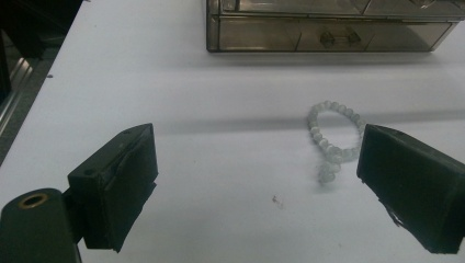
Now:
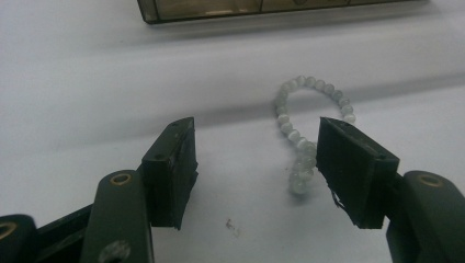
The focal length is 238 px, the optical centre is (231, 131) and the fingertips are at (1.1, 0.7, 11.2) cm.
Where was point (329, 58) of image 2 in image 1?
[349, 90]
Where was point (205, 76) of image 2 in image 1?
[253, 94]
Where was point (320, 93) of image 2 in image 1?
[342, 115]
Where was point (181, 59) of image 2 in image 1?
[234, 80]
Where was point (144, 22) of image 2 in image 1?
[206, 50]
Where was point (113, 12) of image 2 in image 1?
[181, 41]
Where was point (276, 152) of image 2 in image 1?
[308, 154]
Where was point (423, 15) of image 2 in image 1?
[426, 64]
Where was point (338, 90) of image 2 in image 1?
[356, 113]
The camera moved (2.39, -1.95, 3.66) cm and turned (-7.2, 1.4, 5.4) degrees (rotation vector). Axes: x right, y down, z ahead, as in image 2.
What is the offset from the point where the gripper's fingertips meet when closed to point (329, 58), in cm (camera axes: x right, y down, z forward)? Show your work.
Match in image 1: (349, 90)
Lens distortion: small
Without the rotation = (349, 90) rotated by (7.2, -1.4, -5.4) degrees = (340, 48)
Disparity in x = 340 - 329 = 11 px
Pixels from centre = 340 - 231 = 109 px
Depth = (focal length * move right - pixels from centre * move ahead) / disparity = (238 * 2.39 - 109 * 3.66) / 11 = (568.82 - 398.94) / 11 = 169.88 / 11 = 15.4 cm
Right of the camera = (x - centre x) * depth / focal length = (329 - 231) * 15.4 / 238 = 6.3 cm
Down from the camera = (y - centre y) * depth / focal length = (58 - 131) * 15.4 / 238 = -4.7 cm
Offset = (right, down, depth) - fingertips = (6.3, -4.7, 15.4) - (1.1, 0.7, 11.2) = (5.2, -5.4, 4.2) cm
Between the fingers? no
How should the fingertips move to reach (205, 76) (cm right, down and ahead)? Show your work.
Match in image 1: (253, 94)
Lens distortion: small
Without the rotation = (253, 94) rotated by (7.2, -1.4, -5.4) degrees = (243, 61)
Disparity in x = 243 - 205 = 38 px
Pixels from centre = 243 - 231 = 12 px
Depth = (focal length * move right - pixels from centre * move ahead) / disparity = (238 * 2.39 - 12 * 3.66) / 38 = (568.82 - 43.92) / 38 = 524.9 / 38 = 13.8 cm
Right of the camera = (x - centre x) * depth / focal length = (205 - 231) * 13.8 / 238 = -1.5 cm
Down from the camera = (y - centre y) * depth / focal length = (76 - 131) * 13.8 / 238 = -3.2 cm
Offset = (right, down, depth) - fingertips = (-1.5, -3.2, 13.8) - (1.1, 0.7, 11.2) = (-2.6, -3.9, 2.6) cm
Between the fingers? no
